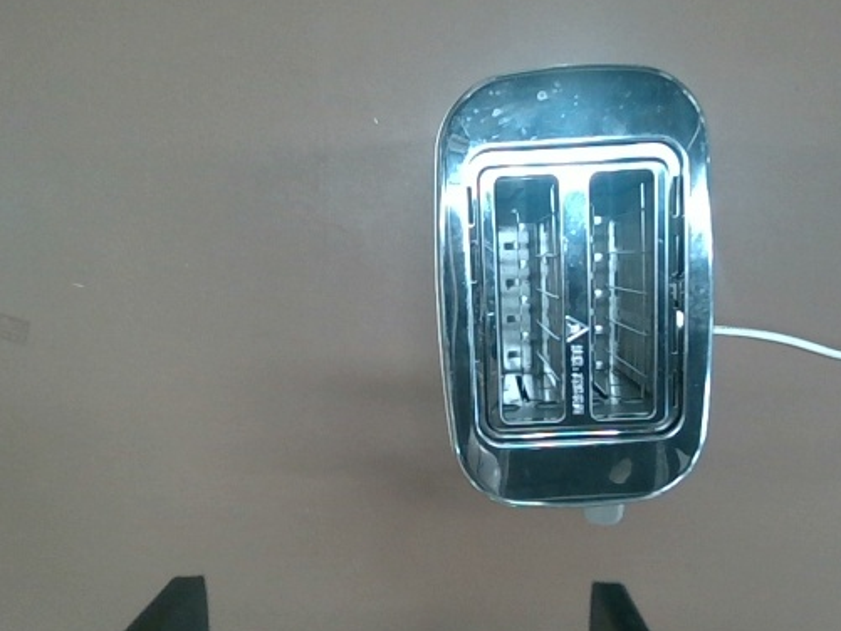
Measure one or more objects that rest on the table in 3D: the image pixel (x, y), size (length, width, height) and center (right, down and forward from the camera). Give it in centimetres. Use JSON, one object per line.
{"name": "silver metal toaster", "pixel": [574, 235], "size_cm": [24.1, 15.1, 18.3], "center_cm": [9.2, -1.8, 45.0]}

